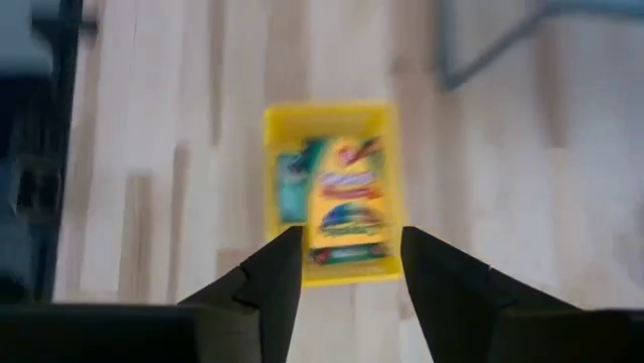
Prompt: How far apart are the fingertips and the tray @ (332, 118)?
Response: 19.8cm

